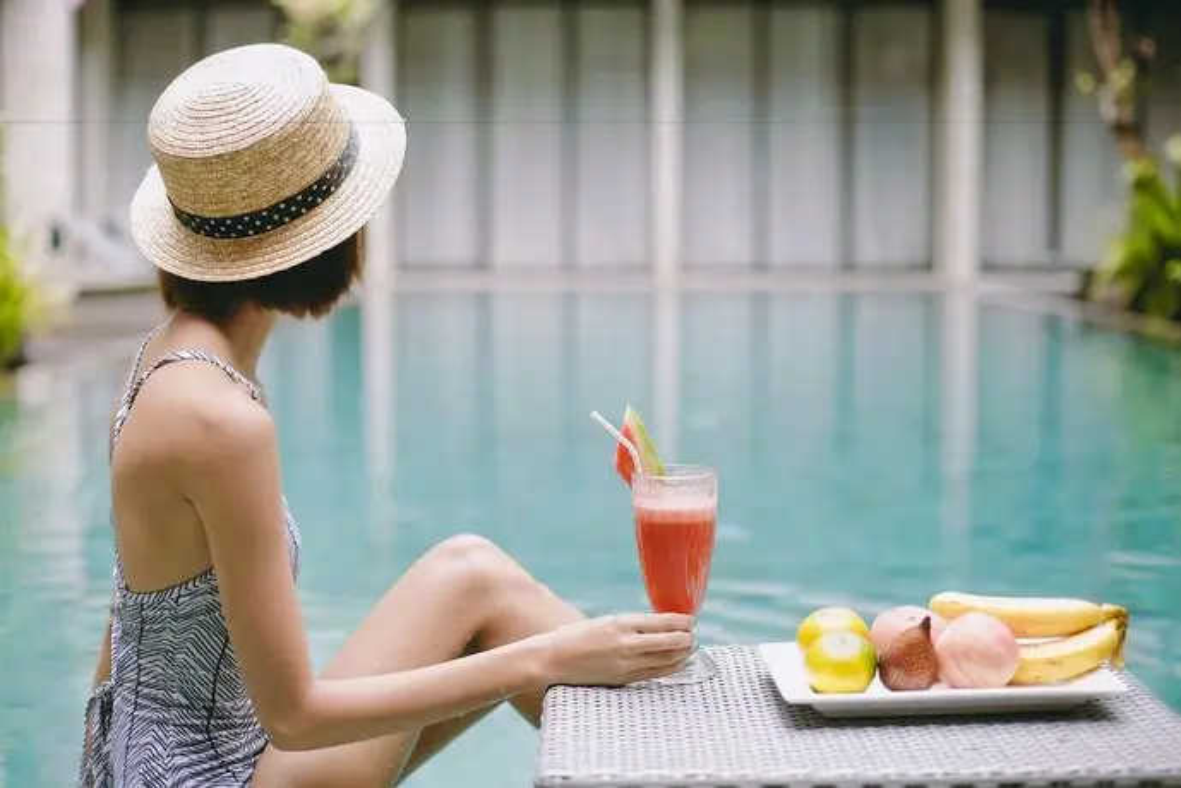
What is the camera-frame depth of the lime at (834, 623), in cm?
217.8
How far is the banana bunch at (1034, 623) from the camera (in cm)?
218.6
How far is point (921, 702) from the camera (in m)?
1.988
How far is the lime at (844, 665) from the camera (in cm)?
203.7
